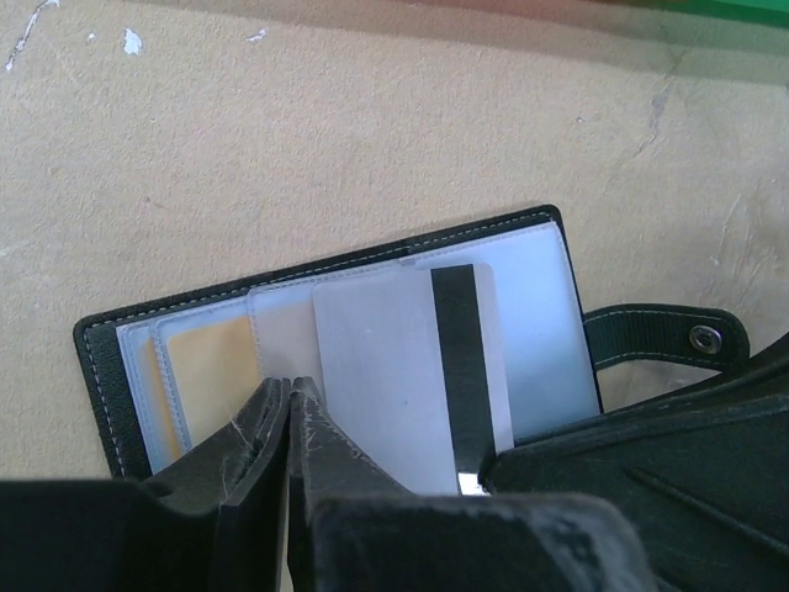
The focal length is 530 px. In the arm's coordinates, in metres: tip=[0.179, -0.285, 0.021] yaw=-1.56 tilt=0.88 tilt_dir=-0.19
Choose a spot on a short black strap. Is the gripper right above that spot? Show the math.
Short black strap: at (688, 336)
Spot straight below the gripper: (280, 383)
Offset right in the image ≈ 0.134 m
Offset up in the image ≈ 0.015 m
Image right, in the arm's axes = (cos(yaw), sin(yaw)) = (cos(-1.56), sin(-1.56)) = (0.011, -1.000)
Image up, in the arm's axes = (-sin(yaw), cos(yaw)) = (1.000, 0.011)
Move = offset right × image right + offset up × image up = 0.134 × (0.011, -1.000) + 0.015 × (1.000, 0.011) = (0.016, -0.134) m
Goal = tip + move = (0.179, -0.285) + (0.016, -0.134) = (0.195, -0.419) m
Distance to move = √(0.016² + (-0.134)²) = 0.135 m
Lined up (within 0.02 m)? 0.135 ≥ 0.02, so no
